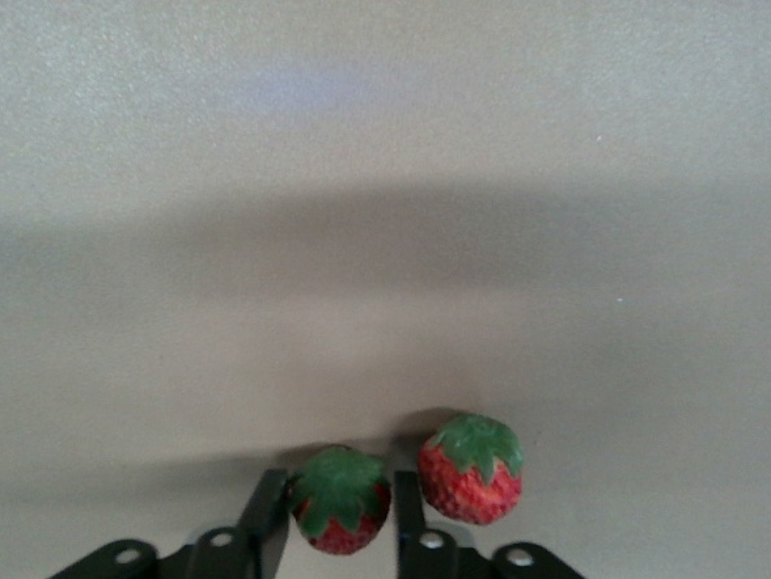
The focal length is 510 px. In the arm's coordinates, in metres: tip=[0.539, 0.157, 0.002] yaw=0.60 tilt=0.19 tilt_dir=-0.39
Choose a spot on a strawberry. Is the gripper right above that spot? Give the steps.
Strawberry: at (339, 497)
Going straight down, the gripper lands at: (344, 500)
Offset right in the image: about -0.002 m
Offset up in the image: about 0.013 m
Image right, in the arm's axes = (cos(yaw), sin(yaw)) = (cos(0.60), sin(0.60)) = (0.825, 0.565)
Image up, in the arm's axes = (-sin(yaw), cos(yaw)) = (-0.565, 0.825)
Move = offset right * image right + offset up * image up = -0.002 * (0.825, 0.565) + 0.013 * (-0.565, 0.825) = (-0.009, 0.010) m
Goal = tip + move = (0.539, 0.157) + (-0.009, 0.010) = (0.530, 0.167) m
Length of the move = sqrt((-0.009)^2 + 0.010^2) = 0.013 m
Lined up (within 0.02 m)? 0.013 < 0.02, so yes
